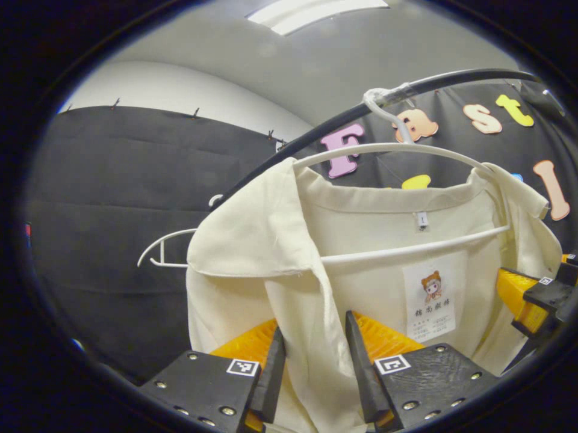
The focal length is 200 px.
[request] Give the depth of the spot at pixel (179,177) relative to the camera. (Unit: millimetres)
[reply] Roughly 870 millimetres
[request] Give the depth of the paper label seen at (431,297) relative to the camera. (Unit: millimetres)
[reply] Roughly 117 millimetres
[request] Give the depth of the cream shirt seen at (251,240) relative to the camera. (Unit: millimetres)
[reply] Roughly 123 millimetres
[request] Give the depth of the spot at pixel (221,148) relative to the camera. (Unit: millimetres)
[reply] Roughly 1136 millimetres
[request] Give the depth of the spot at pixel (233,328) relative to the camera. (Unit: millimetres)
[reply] Roughly 117 millimetres
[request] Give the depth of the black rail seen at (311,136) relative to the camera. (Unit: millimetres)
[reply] Roughly 244 millimetres
